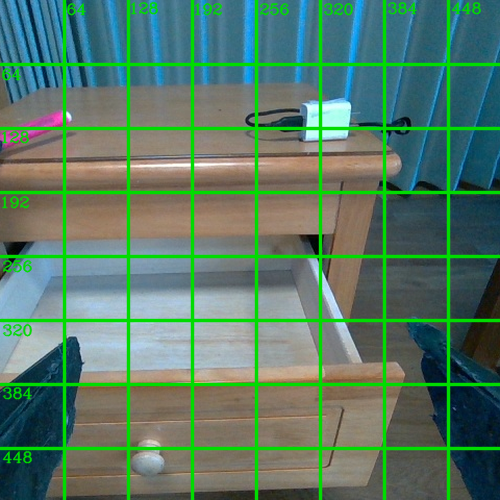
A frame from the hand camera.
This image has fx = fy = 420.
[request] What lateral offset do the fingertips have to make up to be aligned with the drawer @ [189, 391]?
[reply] left by 2.3cm
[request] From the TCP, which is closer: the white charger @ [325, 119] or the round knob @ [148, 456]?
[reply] the round knob
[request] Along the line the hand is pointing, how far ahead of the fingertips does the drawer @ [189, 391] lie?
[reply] 12.2cm
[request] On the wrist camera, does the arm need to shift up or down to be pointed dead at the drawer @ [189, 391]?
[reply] down
